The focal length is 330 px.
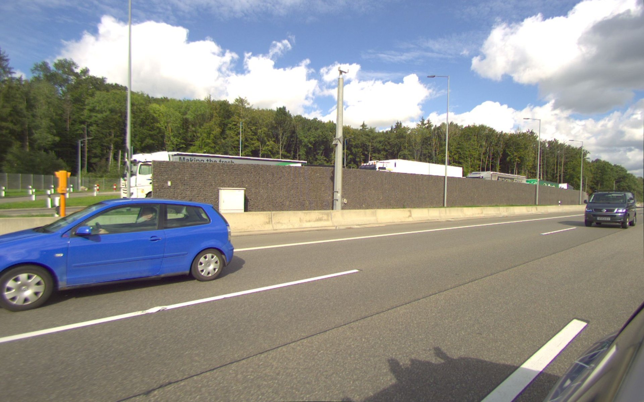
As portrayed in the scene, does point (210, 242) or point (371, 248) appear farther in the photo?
point (371, 248)

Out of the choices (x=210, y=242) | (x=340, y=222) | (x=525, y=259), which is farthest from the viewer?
(x=340, y=222)

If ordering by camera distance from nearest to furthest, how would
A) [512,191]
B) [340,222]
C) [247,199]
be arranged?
[340,222] → [247,199] → [512,191]

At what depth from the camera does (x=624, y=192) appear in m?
19.0

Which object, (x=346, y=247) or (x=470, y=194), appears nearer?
(x=346, y=247)

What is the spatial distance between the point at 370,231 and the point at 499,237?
5.00m

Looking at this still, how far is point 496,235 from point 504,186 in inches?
1204

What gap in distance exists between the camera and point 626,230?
1594 cm

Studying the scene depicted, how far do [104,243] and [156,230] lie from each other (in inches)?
28.7

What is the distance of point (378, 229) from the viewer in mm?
15550

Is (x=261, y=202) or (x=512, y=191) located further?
(x=512, y=191)

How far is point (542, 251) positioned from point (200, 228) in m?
9.25

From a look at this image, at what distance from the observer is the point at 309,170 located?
68.2 feet

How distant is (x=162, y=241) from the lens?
211 inches

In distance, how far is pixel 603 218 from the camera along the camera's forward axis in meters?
18.5

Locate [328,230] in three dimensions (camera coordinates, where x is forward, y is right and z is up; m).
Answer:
(14.70, 0.46, -1.44)

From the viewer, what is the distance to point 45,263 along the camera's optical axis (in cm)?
446

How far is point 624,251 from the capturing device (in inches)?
377

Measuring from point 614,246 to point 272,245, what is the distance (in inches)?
428

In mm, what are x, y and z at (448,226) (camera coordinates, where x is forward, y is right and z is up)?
(17345, 6845, -1498)

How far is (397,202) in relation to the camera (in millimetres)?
26472

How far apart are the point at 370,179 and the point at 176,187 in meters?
13.2

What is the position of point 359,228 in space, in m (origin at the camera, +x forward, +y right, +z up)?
(15.73, 1.97, -1.45)
